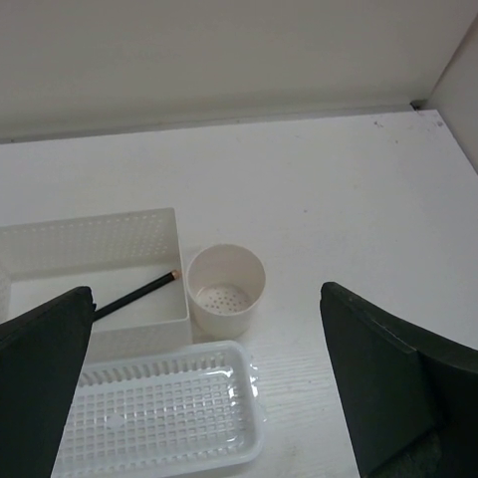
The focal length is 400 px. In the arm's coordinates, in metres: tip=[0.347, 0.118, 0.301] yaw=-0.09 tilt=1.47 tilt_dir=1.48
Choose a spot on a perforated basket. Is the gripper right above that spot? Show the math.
Perforated basket: pixel (176, 412)
Spot straight below the gripper: (213, 422)
Offset right in the picture ≈ -0.036 m
Offset up in the picture ≈ 0.009 m
Picture right, in the arm's axes = (cos(yaw), sin(yaw)) = (cos(-0.09), sin(-0.09)) = (0.996, -0.090)
Picture up, in the arm's axes = (-sin(yaw), cos(yaw)) = (0.090, 0.996)
Move = offset right · picture right + offset up · picture up = -0.036 · (0.996, -0.090) + 0.009 · (0.090, 0.996) = (-0.035, 0.012) m
Target = tip + move = (0.347, 0.118) + (-0.035, 0.012) = (0.312, 0.130) m
Distance to move = √((-0.035)² + 0.012²) = 0.037 m
Lined up (within 0.02 m)? 0.037 ≥ 0.02, so no
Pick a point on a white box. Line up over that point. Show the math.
White box: pixel (15, 266)
Spot straight below the gripper: (213, 422)
Offset right in the picture ≈ -0.217 m
Offset up in the picture ≈ 0.152 m
Picture right, in the arm's axes = (cos(yaw), sin(yaw)) = (cos(-0.09), sin(-0.09)) = (0.996, -0.090)
Picture up, in the arm's axes = (-sin(yaw), cos(yaw)) = (0.090, 0.996)
Move = offset right · picture right + offset up · picture up = -0.217 · (0.996, -0.090) + 0.152 · (0.090, 0.996) = (-0.202, 0.171) m
Target = tip + move = (0.347, 0.118) + (-0.202, 0.171) = (0.145, 0.289) m
Distance to move = √((-0.202)² + 0.171²) = 0.265 m
Lined up to begin with (within 0.02 m)? 0.265 ≥ 0.02, so no
